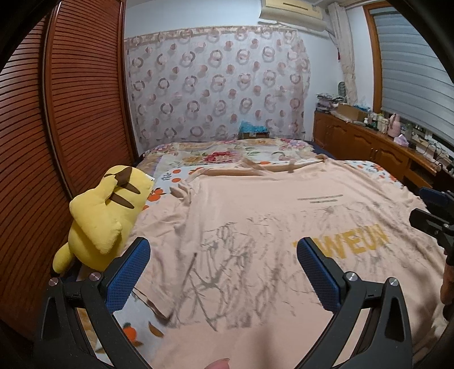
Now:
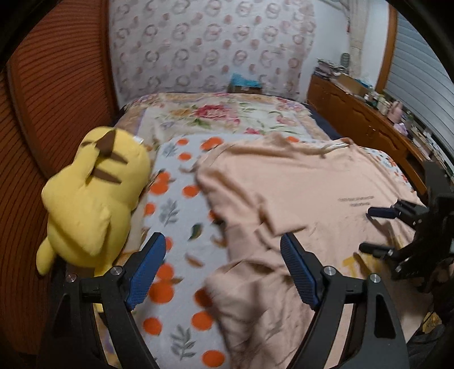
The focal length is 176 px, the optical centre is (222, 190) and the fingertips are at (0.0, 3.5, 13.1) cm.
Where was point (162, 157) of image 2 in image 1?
[160, 181]
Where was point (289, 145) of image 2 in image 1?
[256, 165]
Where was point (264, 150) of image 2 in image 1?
[233, 171]
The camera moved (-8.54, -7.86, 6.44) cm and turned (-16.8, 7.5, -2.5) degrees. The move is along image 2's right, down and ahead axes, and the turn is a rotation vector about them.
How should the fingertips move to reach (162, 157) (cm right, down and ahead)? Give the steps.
In image 1: (160, 181)
Lens distortion: small
With the camera's turn undone = (160, 181) rotated by (16.8, -7.5, 2.5) degrees = (129, 121)
Disparity in y = 121 - 157 = -36 px
Pixels from centre = 121 - 190 = -69 px
Depth = (focal length · move down - pixels from centre · move ahead) / disparity = (176 · (-7.86) - (-69) · 6.44) / (-36) = (-1383.36 - (-444.36)) / (-36) = -939 / (-36) = 26.1 cm
Right of the camera ≈ -9.4 cm
Down from the camera ≈ -5.1 cm
Offset = (right, down, depth) - fingertips = (-9.4, -5.1, 26.1) - (0.0, 3.5, 13.1) = (-9.4, -8.6, 13.0) cm
Between the fingers? no
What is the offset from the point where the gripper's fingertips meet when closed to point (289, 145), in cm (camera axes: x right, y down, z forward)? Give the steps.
In image 1: (256, 165)
Lens distortion: too large to triangulate
Depth ≈ 27.4 cm
Right of the camera ≈ 11.2 cm
Down from the camera ≈ -7.5 cm
Offset = (right, down, depth) - fingertips = (11.2, -7.5, 27.4) - (0.0, 3.5, 13.1) = (11.2, -11.0, 14.3) cm
Between the fingers? no
